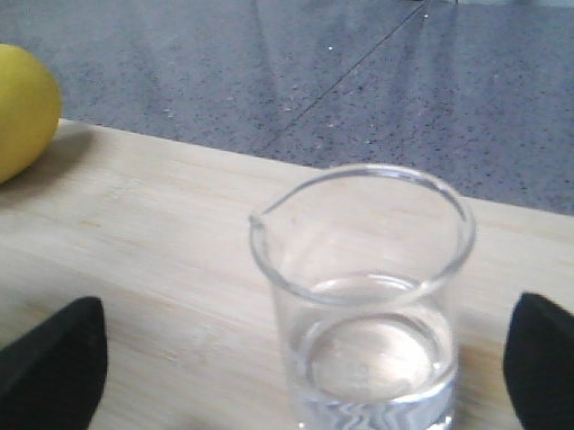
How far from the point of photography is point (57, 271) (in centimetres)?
21.6

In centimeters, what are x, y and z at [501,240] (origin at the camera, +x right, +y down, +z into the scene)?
(7.7, 0.9, 19.6)

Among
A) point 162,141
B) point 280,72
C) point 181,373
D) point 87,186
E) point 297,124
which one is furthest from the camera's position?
point 280,72

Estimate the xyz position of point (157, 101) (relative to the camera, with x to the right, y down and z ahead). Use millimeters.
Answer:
(-90, -78, 383)

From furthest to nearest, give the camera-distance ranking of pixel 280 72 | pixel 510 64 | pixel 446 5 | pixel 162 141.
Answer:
pixel 446 5 → pixel 280 72 → pixel 510 64 → pixel 162 141

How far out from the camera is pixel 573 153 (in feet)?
0.88

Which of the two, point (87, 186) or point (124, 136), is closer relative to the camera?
point (87, 186)

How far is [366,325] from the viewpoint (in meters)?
0.16

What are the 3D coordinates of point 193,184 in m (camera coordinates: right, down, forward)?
(-0.043, -0.014, 0.256)

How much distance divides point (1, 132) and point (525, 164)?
241mm

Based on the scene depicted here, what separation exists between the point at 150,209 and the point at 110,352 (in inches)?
3.05

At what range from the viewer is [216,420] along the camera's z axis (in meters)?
0.15

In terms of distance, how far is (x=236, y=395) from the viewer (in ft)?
0.52

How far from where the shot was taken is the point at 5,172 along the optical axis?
260 millimetres

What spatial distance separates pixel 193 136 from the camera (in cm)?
33.4

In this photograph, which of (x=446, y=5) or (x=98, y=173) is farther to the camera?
(x=446, y=5)

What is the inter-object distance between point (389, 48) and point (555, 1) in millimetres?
174

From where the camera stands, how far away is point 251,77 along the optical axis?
1.314ft

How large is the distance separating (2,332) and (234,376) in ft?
0.28

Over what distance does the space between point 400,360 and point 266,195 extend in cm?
10.7

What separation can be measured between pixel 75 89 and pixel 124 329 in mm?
286

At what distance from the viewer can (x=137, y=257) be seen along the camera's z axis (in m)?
0.22
